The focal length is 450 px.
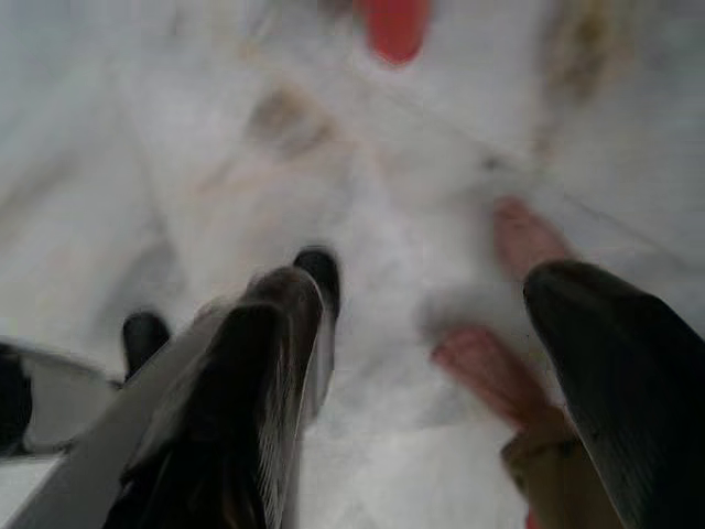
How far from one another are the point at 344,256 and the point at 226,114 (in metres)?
0.255

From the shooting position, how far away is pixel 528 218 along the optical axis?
60.0cm

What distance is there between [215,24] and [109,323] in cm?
44.9

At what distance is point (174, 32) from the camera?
0.609 m

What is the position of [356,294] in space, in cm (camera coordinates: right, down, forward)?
(0.7, 4.9, 63.2)

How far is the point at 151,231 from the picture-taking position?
25.12 inches

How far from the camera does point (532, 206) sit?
0.607 meters

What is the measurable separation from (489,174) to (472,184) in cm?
2.6

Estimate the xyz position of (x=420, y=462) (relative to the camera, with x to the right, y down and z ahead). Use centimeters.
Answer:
(9.9, 29.3, 64.7)

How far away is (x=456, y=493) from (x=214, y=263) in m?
0.484

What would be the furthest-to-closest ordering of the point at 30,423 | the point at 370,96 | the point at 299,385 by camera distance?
the point at 370,96 > the point at 30,423 > the point at 299,385

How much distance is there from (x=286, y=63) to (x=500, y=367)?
0.499 meters

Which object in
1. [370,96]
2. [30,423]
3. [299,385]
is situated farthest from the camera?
[370,96]

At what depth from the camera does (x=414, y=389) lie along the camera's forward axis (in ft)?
2.105

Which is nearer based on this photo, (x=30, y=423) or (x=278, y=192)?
(x=30, y=423)

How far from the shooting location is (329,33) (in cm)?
59.8

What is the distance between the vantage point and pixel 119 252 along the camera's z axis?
64.4 cm

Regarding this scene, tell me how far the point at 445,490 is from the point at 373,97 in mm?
568

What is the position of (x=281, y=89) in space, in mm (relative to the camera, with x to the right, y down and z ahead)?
(-96, -232, 610)

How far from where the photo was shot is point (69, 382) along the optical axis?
373mm

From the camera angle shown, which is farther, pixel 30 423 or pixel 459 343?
pixel 459 343

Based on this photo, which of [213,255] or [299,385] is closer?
[299,385]

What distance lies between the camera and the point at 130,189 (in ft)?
2.076
